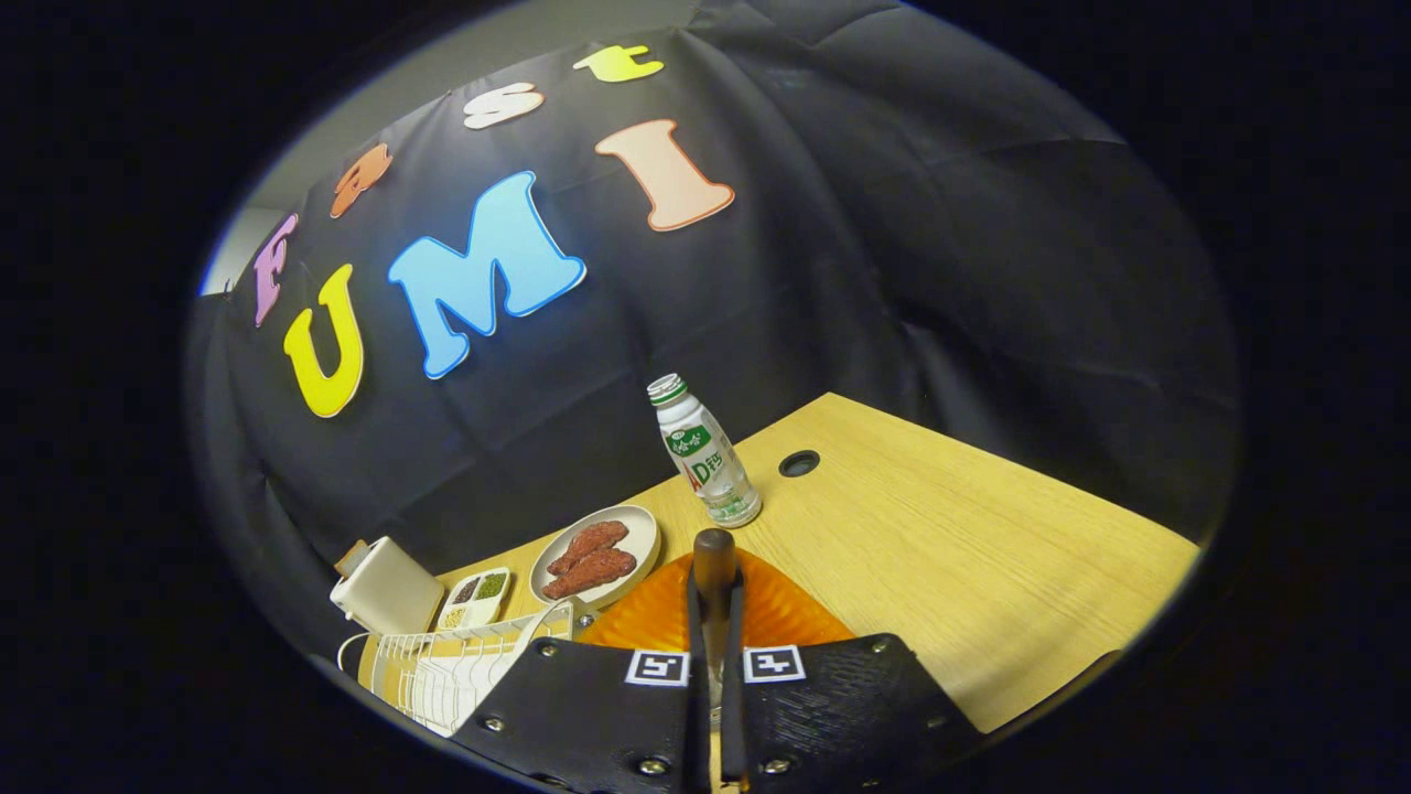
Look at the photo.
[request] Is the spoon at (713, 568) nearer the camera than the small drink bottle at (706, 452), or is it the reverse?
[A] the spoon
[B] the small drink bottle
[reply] A
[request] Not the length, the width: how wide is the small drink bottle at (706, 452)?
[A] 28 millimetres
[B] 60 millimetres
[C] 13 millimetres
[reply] B
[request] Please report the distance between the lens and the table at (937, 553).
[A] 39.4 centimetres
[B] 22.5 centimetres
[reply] B
